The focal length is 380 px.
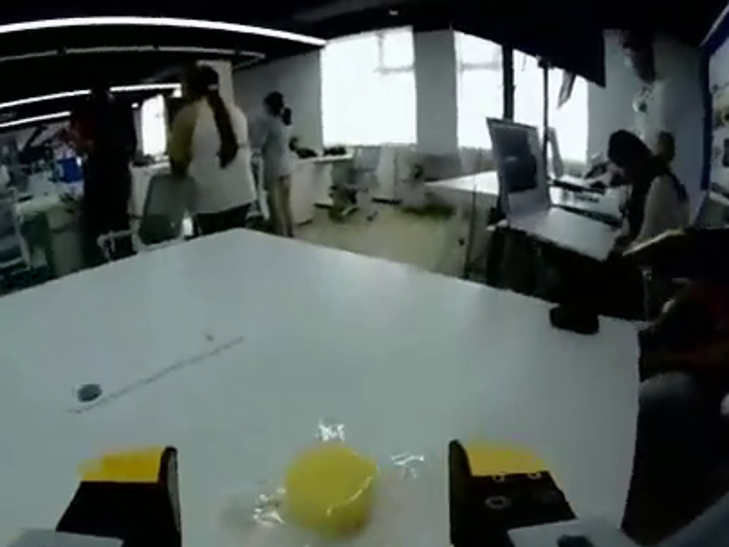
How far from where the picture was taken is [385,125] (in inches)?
198.87

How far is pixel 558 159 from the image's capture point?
1691 mm

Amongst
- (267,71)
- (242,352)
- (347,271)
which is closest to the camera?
(242,352)

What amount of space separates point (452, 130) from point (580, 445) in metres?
4.76

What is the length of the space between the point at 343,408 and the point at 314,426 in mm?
45

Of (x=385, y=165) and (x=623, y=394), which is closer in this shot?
(x=623, y=394)

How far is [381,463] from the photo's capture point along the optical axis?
0.35m

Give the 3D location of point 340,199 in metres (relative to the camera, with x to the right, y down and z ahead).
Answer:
(-0.291, -0.911, 4.647)

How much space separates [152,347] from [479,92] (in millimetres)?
4781

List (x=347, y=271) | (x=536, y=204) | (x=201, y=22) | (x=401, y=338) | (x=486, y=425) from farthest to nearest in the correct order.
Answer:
(x=201, y=22) > (x=536, y=204) > (x=347, y=271) > (x=401, y=338) > (x=486, y=425)

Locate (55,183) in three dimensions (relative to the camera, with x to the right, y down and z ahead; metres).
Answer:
(-4.186, -1.261, 3.857)

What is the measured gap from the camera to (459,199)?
2.17 m

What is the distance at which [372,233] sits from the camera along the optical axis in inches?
160.14

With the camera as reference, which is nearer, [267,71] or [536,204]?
[536,204]

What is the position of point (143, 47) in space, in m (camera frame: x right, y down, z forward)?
(-3.115, -3.351, 4.182)

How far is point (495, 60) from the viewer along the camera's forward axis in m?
4.02

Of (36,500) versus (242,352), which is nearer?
(36,500)

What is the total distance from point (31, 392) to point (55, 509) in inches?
9.29

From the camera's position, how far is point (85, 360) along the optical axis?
18.23 inches

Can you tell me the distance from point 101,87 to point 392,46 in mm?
3909

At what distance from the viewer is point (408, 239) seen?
12.776 ft

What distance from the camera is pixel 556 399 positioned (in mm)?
433

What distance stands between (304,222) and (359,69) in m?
2.51
